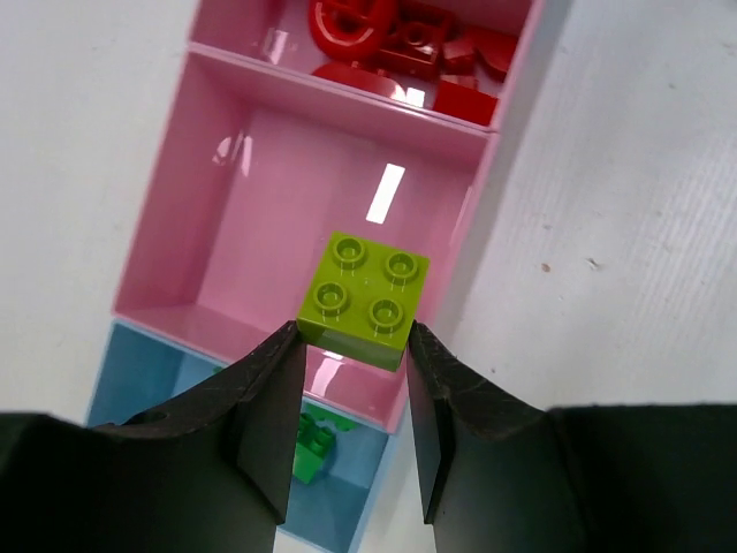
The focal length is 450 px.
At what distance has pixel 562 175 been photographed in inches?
10.50

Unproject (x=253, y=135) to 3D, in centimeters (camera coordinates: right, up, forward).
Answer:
(-7.8, 9.7, 29.5)

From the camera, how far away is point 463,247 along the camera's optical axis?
0.278 m

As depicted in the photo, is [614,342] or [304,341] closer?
[304,341]

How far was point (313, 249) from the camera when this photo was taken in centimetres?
29.2

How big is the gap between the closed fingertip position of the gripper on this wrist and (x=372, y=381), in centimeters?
13.2

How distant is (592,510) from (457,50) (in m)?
0.265

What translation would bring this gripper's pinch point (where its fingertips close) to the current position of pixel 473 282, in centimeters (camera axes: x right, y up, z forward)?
(6.9, 1.6, 12.9)

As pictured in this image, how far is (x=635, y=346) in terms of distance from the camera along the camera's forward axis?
26.3 centimetres

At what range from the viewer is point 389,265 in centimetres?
13.1

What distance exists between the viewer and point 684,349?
0.259 metres

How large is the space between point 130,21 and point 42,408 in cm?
29.0

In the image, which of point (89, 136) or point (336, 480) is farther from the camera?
point (89, 136)

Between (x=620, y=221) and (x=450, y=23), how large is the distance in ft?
0.493

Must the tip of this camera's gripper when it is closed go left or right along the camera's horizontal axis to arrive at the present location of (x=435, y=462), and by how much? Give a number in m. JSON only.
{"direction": "right", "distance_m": 0.018}

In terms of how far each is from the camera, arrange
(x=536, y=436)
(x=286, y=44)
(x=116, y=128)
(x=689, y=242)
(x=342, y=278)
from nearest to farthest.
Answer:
(x=536, y=436) → (x=342, y=278) → (x=689, y=242) → (x=286, y=44) → (x=116, y=128)

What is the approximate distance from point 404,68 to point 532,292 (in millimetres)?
154

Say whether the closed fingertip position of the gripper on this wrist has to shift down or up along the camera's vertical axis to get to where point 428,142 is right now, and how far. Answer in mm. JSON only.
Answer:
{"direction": "up", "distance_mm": 93}

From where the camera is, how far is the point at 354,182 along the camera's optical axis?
0.286m

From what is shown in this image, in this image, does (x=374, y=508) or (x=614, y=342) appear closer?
(x=614, y=342)

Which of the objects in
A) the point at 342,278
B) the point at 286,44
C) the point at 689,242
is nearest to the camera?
the point at 342,278

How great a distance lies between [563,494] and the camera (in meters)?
0.036

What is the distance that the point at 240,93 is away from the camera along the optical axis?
0.274 metres

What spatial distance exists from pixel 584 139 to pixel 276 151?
0.190 meters

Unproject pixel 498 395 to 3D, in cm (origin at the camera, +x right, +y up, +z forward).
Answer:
(2.4, -2.1, 8.6)

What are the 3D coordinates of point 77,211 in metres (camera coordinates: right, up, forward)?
(-0.214, 0.052, 0.325)

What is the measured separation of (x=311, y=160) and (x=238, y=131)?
0.169 ft
